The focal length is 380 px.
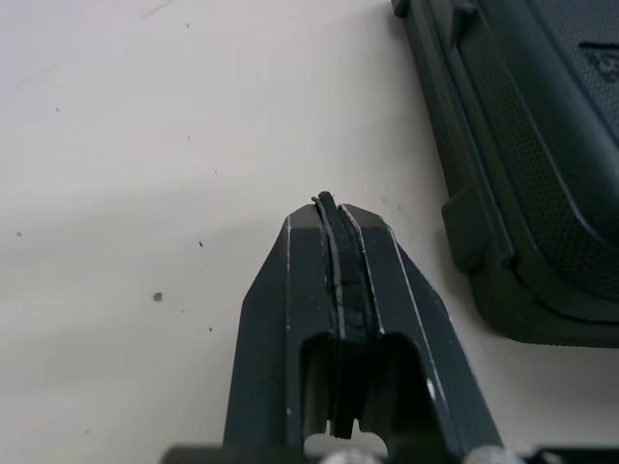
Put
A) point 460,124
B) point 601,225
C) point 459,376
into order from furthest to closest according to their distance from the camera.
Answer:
point 460,124 > point 601,225 > point 459,376

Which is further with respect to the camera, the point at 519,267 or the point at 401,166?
the point at 401,166

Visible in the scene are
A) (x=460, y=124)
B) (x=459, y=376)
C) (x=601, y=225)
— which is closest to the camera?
(x=459, y=376)

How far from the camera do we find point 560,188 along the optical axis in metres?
0.087

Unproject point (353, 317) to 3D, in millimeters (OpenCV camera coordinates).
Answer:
(7, 14, 59)

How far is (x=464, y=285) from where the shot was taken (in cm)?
11.9

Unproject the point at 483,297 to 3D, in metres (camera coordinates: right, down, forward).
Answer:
(0.051, 0.020, 0.111)

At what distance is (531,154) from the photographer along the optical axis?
0.319ft

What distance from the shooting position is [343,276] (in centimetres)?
6.4

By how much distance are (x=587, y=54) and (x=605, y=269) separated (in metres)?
0.065

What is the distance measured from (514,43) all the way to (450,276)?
74mm

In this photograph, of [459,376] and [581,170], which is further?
[581,170]

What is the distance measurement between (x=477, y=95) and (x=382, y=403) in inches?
4.19

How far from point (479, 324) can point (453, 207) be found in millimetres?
37

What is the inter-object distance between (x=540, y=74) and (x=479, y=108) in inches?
0.77

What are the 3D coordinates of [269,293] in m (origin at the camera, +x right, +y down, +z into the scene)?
(-0.007, 0.010, 0.063)

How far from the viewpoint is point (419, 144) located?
153mm

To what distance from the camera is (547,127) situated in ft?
0.314

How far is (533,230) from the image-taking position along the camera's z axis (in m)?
0.092

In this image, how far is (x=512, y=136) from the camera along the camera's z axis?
4.14 inches

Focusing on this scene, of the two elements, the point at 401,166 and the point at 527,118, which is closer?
the point at 527,118

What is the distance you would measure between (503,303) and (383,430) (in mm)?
61

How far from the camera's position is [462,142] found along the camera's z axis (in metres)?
0.122
